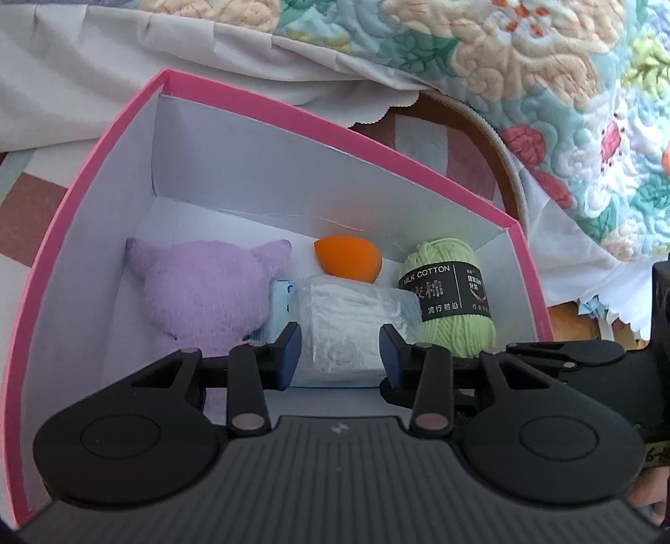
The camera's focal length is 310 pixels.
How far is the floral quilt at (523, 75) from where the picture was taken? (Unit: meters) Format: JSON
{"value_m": 0.162}
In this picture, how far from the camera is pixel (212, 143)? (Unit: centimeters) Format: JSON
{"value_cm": 16.6}
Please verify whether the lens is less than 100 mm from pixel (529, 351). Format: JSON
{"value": false}
